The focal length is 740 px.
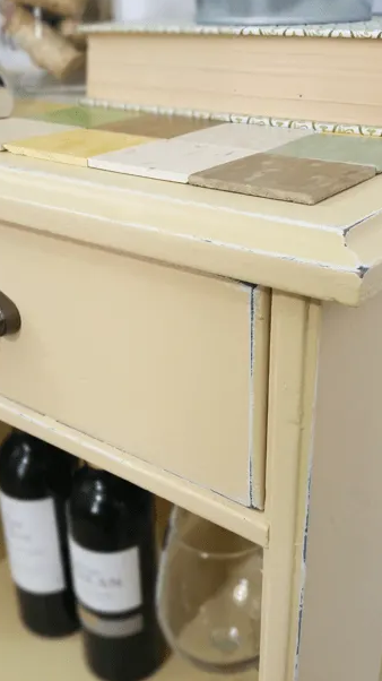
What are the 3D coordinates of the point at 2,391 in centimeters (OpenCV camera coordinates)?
(-11, 3, 44)

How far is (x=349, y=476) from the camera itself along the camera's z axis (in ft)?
1.17

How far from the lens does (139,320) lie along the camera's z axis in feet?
1.13

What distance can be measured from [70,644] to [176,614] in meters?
0.18

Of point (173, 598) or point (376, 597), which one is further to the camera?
point (173, 598)

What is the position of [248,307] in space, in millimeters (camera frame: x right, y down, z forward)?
(23, -14, 303)

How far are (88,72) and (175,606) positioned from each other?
401mm

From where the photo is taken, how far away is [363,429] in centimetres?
35

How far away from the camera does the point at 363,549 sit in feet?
1.30

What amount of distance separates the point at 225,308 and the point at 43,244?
11 centimetres

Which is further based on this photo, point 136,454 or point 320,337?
point 136,454

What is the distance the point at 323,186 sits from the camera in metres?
0.32

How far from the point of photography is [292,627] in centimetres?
36

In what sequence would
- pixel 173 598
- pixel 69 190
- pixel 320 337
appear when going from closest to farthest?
pixel 320 337 → pixel 69 190 → pixel 173 598

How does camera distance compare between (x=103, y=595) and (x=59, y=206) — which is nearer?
(x=59, y=206)

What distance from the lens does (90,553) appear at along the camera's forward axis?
0.56 metres

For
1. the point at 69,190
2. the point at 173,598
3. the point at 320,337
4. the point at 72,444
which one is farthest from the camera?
the point at 173,598

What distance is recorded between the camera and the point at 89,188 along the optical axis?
0.34 metres

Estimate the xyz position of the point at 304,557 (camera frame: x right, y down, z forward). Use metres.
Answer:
(0.05, 0.10, 0.34)

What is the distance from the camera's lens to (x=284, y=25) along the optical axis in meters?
0.45

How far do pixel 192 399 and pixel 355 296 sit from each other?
11 centimetres

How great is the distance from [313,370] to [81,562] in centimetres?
34

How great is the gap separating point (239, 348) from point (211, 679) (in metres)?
0.44
